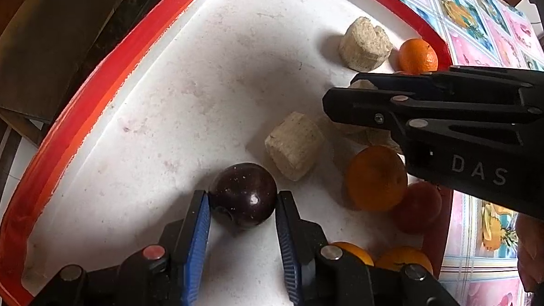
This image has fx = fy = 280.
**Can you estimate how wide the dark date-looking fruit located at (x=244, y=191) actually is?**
0.027 m.

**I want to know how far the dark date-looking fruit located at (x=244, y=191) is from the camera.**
0.106 m.

